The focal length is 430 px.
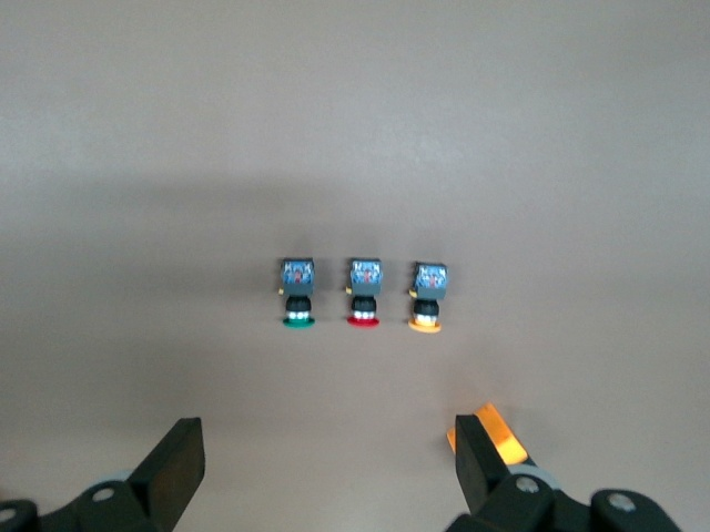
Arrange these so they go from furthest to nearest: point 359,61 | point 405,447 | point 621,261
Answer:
point 405,447 → point 621,261 → point 359,61

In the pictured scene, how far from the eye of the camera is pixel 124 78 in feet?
1.45

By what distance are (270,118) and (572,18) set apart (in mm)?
340

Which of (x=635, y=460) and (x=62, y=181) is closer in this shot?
(x=62, y=181)

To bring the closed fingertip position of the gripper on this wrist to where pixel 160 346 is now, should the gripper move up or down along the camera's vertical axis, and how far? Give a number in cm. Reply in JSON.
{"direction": "down", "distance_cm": 3.4}

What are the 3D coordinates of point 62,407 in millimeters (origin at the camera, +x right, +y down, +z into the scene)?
(-361, 171, 521)

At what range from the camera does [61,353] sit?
50.5 centimetres

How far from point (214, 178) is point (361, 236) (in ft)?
0.57

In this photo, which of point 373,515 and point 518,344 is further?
point 373,515

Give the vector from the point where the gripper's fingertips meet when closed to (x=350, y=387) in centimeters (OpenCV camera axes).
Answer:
(0.1, 9.0, 37.3)

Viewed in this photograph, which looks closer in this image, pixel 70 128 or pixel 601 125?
pixel 70 128

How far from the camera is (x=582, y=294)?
1.722ft

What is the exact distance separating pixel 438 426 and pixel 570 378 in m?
0.18

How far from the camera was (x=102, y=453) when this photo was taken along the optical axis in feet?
1.77

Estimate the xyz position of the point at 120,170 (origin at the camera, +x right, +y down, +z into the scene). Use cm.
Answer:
(-25.8, -10.6, 46.3)

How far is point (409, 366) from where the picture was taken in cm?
53.4

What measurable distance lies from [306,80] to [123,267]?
0.29 meters

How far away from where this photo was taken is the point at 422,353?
531mm

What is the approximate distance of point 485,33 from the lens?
0.45 m

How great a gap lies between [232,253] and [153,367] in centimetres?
17.4

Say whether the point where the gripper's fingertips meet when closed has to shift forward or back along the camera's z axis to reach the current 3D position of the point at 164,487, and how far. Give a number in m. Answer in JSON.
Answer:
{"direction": "back", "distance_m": 0.044}

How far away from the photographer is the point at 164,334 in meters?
0.51

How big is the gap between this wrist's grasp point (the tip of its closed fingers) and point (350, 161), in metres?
0.36

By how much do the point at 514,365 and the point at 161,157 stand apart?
483mm

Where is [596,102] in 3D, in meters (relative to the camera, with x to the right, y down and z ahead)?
(0.266, -0.184, 0.473)

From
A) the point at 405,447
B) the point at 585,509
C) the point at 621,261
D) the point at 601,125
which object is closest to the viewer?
the point at 585,509

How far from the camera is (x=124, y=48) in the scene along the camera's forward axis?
1.430 feet
